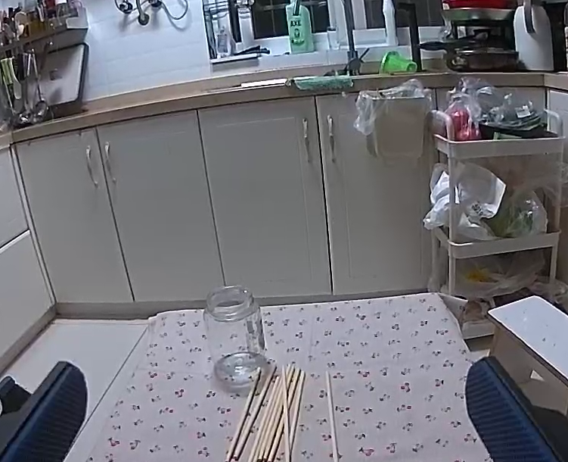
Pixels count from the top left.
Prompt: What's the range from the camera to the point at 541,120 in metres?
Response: ~1.11 meters.

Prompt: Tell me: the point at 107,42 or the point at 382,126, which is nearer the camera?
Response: The point at 382,126.

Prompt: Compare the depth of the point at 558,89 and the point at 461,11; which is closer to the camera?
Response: The point at 558,89.

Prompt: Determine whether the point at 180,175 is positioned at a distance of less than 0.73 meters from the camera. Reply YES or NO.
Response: NO.

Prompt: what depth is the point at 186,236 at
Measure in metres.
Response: ~1.58 meters.

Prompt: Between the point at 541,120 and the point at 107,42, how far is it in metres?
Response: ~1.77 meters.

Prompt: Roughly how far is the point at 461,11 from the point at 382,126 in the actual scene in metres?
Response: ~0.64 meters.

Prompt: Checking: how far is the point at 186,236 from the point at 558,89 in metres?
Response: ~1.31 meters.

